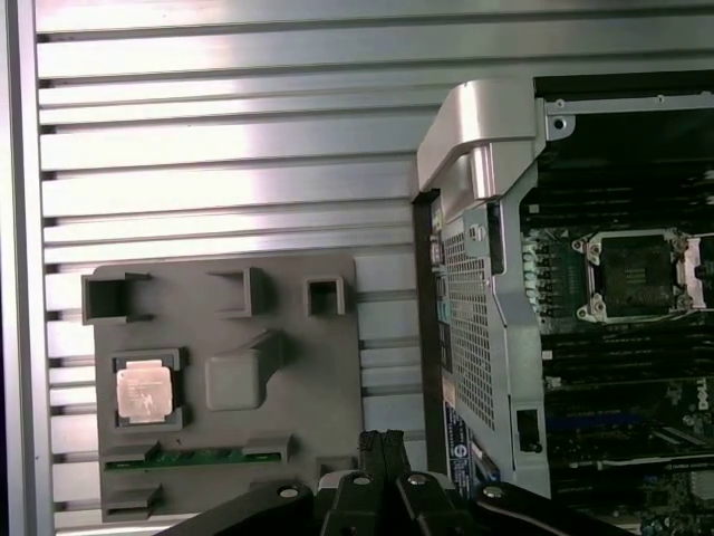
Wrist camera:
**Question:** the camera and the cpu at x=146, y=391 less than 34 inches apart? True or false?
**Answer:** true

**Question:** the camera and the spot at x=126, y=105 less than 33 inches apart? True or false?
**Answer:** true

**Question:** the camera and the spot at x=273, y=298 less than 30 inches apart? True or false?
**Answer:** true

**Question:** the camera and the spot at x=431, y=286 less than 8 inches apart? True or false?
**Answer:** false

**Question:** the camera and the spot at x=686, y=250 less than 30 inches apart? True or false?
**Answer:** true

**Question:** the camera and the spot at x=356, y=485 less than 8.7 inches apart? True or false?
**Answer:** true

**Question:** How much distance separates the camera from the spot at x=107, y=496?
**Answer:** 14.1 inches

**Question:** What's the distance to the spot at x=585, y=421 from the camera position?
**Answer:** 13.8 inches

